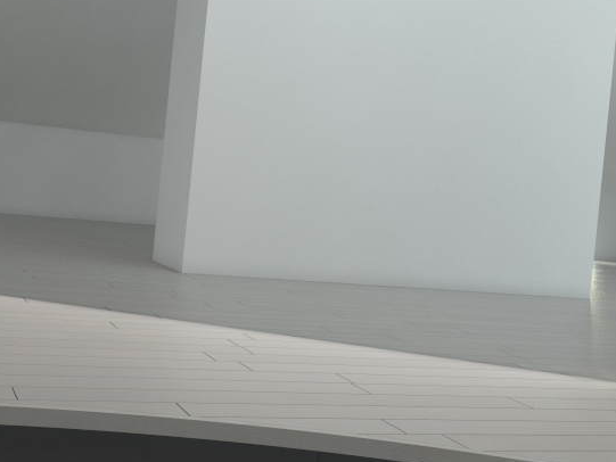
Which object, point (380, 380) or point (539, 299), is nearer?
point (380, 380)

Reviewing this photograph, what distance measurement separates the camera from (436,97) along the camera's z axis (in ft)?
19.4

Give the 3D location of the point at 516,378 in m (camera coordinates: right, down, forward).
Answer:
(0.63, 0.44, 3.07)

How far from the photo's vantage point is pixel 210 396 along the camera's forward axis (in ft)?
7.76

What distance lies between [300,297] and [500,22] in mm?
2351

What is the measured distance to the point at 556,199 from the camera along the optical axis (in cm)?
628

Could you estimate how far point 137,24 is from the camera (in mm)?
9033

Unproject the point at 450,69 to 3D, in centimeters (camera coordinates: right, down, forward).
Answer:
(84, -95, 595)

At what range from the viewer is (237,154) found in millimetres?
5501

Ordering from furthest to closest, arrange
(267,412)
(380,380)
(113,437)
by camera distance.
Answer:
1. (380,380)
2. (267,412)
3. (113,437)

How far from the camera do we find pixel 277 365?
286 centimetres

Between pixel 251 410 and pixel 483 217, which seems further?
pixel 483 217

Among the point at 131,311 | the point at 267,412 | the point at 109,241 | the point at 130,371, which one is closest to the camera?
the point at 267,412

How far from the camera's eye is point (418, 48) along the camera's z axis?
5.86m

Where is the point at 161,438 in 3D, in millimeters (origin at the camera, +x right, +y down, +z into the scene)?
(-307, 433, 2116)

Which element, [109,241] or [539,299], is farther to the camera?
[109,241]

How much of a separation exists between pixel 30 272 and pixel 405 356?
7.07 ft

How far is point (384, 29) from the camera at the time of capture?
577 centimetres

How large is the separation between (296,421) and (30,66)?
780cm

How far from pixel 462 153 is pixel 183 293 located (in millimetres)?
2257

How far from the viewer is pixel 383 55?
228 inches

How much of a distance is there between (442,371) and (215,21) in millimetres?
2957

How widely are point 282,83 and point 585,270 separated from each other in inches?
91.4
